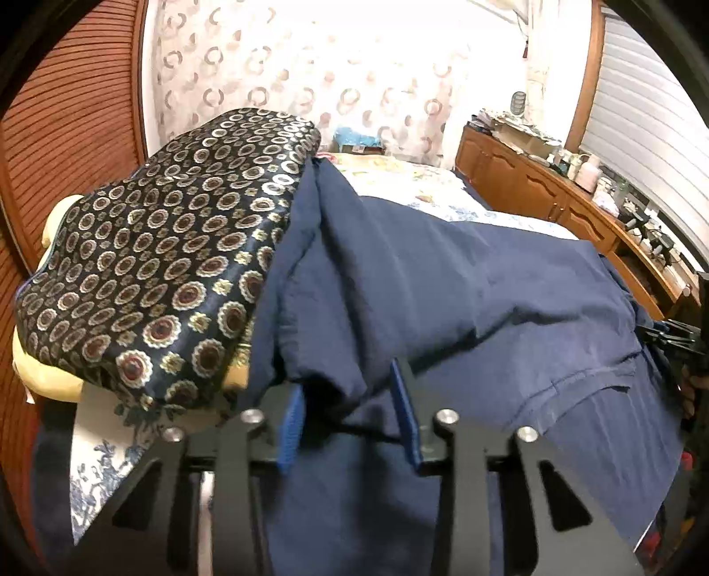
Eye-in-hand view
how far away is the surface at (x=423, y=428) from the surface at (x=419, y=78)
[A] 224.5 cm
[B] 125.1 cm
A
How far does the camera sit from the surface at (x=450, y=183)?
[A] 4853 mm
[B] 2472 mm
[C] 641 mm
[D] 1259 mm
D
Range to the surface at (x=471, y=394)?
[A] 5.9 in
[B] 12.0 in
A
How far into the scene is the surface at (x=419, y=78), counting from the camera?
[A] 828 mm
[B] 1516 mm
B
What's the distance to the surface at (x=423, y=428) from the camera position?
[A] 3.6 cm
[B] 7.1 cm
B
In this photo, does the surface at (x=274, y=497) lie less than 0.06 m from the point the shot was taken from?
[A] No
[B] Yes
A
